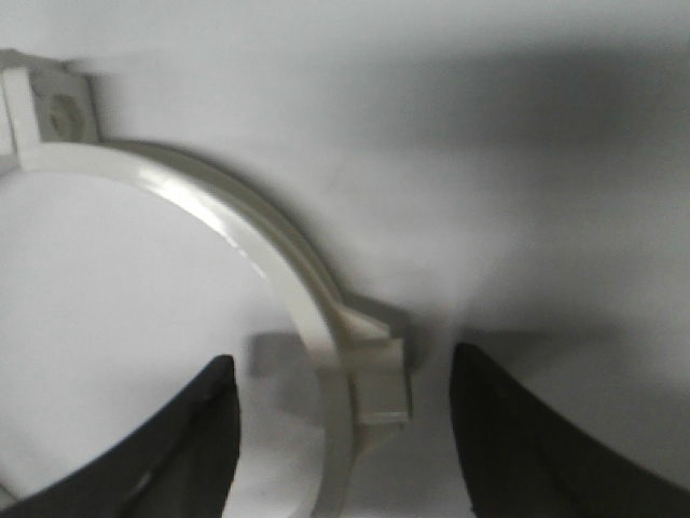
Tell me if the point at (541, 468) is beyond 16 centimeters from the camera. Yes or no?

no

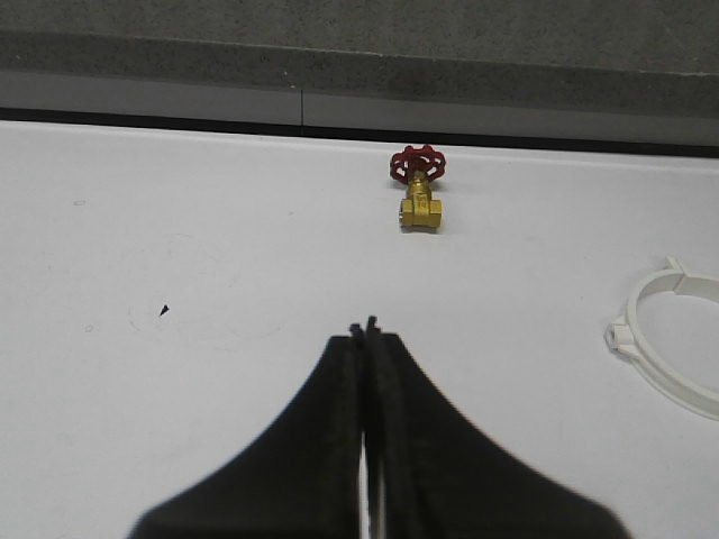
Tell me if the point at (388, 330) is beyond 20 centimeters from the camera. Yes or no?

yes

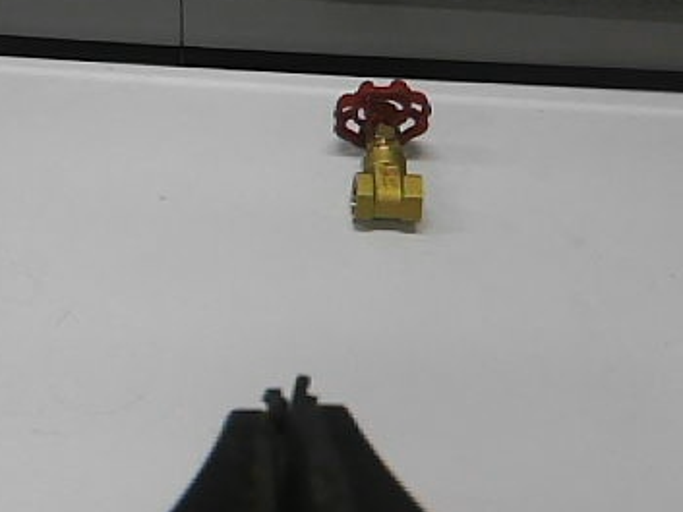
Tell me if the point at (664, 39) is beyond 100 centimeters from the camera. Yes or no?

no

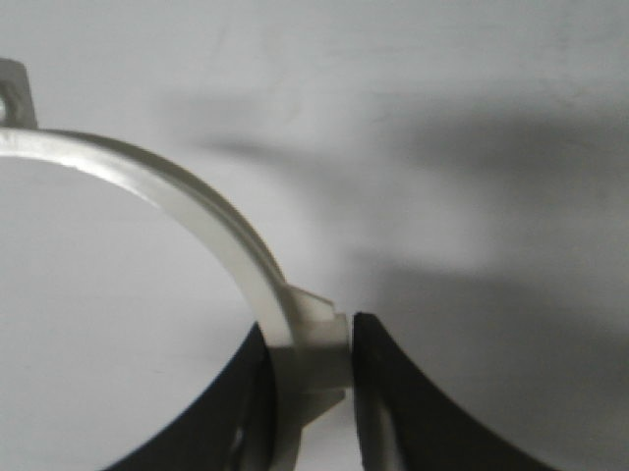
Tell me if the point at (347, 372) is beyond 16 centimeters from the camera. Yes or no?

no

